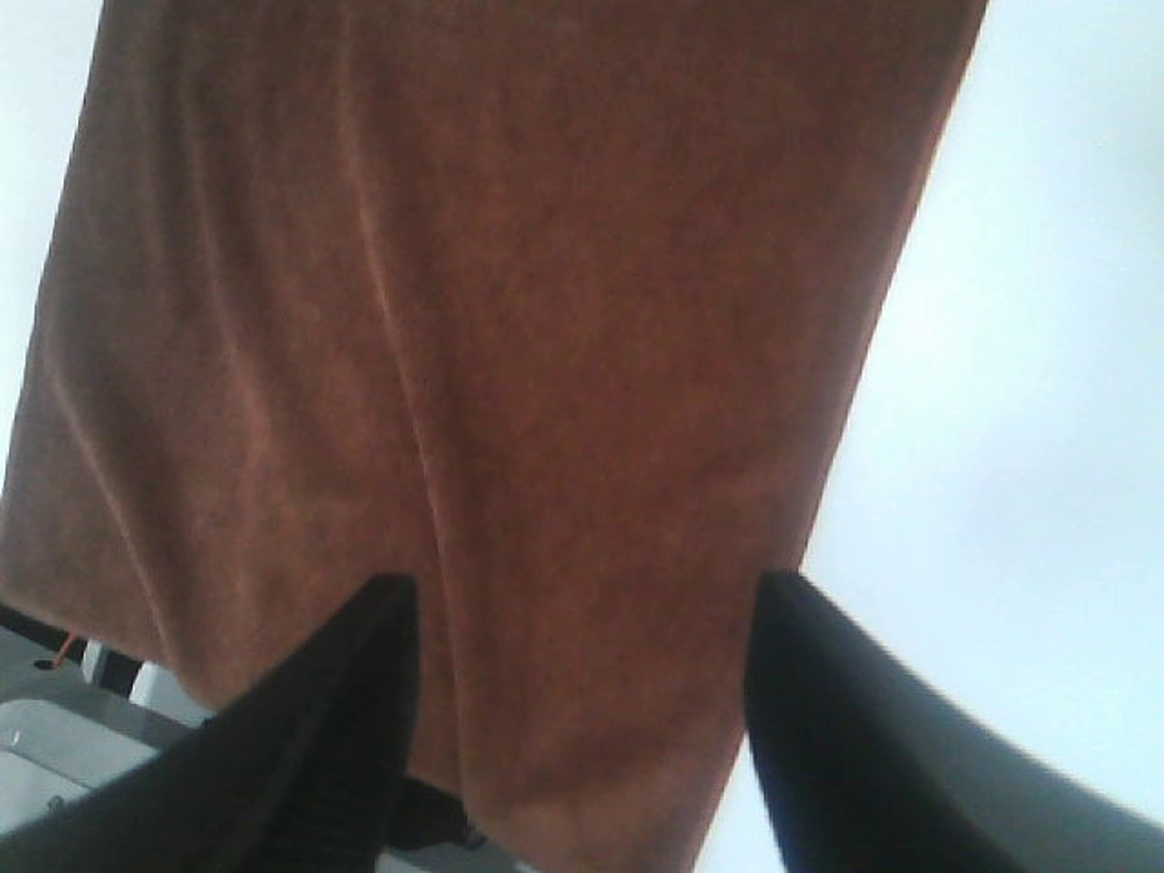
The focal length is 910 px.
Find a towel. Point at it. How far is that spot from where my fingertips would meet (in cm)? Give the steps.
Where the fingertips would meet: at (584, 641), depth ≈ 12.0 cm
Towel: at (510, 326), depth ≈ 32.5 cm
Ahead = object depth - fingertip depth = 32.5 - 12.0 = 20.5 cm
Right of the fingertips ≈ -2.6 cm
Down from the fingertips ≈ -5.9 cm
Total distance = sqrt(ahead^2 + right^2 + down^2) = sqrt(20.5^2 + (-2.6)^2 + (-5.9)^2) = 21.5 cm
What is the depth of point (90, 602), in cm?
36.6
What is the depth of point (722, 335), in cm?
31.2
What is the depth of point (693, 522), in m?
0.314
